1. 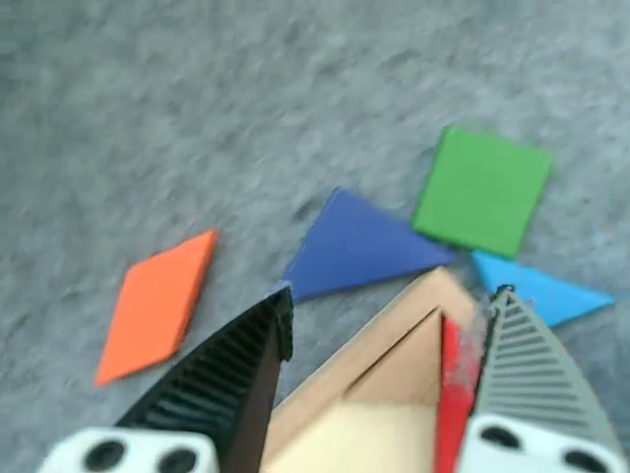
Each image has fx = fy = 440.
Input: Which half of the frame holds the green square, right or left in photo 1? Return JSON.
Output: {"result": "right"}
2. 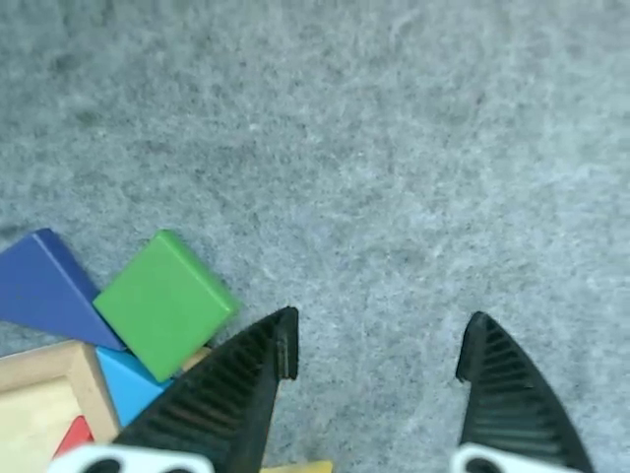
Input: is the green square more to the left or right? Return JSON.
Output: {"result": "left"}
